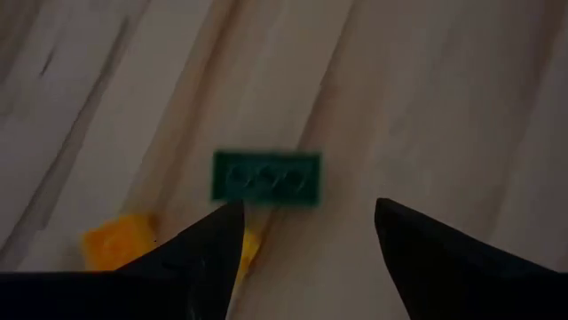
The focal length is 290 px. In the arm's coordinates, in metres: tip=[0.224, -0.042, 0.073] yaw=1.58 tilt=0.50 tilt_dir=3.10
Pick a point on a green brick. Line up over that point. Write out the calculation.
Green brick: pixel (265, 178)
Where the gripper would land: (298, 210)
Gap right in the picture ≈ -0.021 m
Gap up in the picture ≈ 0.018 m
Picture right, in the arm's axes = (cos(yaw), sin(yaw)) = (cos(1.58), sin(1.58)) = (-0.009, 1.000)
Picture up, in the arm's axes = (-sin(yaw), cos(yaw)) = (-1.000, -0.009)
Move = gap right * picture right + gap up * picture up = -0.021 * (-0.009, 1.000) + 0.018 * (-1.000, -0.009) = (-0.018, -0.021) m
Goal = tip + move = (0.224, -0.042) + (-0.018, -0.021) = (0.206, -0.063) m
Distance to move = sqrt((-0.018)^2 + (-0.021)^2) = 0.028 m
Lined up already (within 0.02 m)? 0.028 >= 0.02, so no
